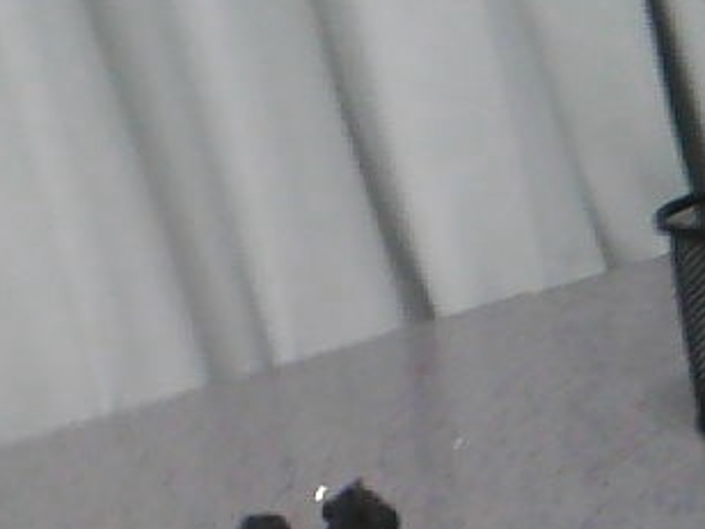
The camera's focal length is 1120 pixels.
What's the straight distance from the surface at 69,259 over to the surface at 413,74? About 9.3 inches.
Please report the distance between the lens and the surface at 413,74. About 27.3 inches.
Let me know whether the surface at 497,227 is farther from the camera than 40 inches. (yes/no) No.
